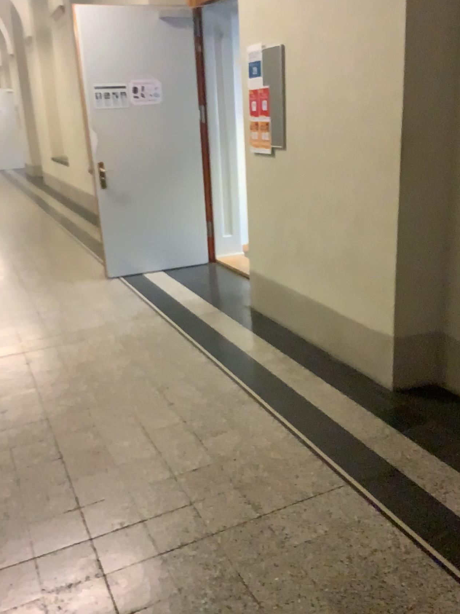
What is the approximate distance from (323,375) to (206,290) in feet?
5.95

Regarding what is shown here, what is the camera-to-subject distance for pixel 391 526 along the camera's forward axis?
7.07 feet

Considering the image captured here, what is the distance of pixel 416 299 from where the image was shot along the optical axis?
3.00m

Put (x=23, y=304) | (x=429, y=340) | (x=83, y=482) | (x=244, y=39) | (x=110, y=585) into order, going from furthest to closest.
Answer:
(x=23, y=304)
(x=244, y=39)
(x=429, y=340)
(x=83, y=482)
(x=110, y=585)

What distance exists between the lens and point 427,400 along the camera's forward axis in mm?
3034

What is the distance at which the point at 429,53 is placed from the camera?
2.62 meters

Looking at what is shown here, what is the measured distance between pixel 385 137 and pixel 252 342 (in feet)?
5.26

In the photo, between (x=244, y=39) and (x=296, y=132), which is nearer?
(x=296, y=132)

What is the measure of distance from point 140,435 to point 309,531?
1.01 m

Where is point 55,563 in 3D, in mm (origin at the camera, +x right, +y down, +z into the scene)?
(-602, 888, 2059)

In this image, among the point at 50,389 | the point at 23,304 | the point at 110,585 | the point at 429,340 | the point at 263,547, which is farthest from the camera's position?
the point at 23,304

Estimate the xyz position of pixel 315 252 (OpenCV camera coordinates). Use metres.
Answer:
(0.53, -0.34, 3.59)

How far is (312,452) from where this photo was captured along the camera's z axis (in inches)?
103

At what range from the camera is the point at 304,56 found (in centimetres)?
330

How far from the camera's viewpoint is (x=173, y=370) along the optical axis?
3.52 meters

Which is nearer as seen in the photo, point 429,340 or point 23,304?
point 429,340

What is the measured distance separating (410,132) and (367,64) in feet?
1.39

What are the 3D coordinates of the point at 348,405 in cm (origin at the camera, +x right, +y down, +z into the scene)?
(60, 50, 300)

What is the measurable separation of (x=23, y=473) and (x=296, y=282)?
2059mm

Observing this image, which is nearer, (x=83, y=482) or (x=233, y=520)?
(x=233, y=520)

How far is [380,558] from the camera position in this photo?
2.01 metres

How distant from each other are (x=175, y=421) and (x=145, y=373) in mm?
635

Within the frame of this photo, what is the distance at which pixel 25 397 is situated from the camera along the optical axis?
3260 millimetres
